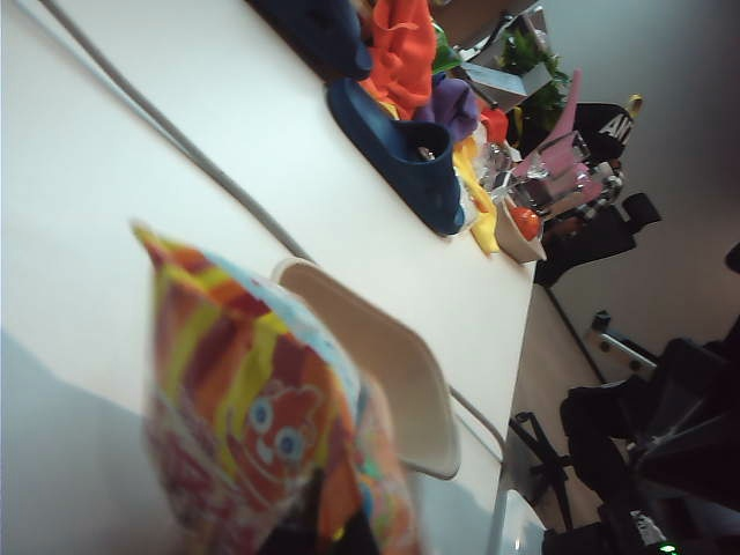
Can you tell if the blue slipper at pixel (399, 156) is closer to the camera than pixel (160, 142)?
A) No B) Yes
A
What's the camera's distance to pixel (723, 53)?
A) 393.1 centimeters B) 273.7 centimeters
A
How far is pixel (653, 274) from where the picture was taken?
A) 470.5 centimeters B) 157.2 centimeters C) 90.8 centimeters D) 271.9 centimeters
A
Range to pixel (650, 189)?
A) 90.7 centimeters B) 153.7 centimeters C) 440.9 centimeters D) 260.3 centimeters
C
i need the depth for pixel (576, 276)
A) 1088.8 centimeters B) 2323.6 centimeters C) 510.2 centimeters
C
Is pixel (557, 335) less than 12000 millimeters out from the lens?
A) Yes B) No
A
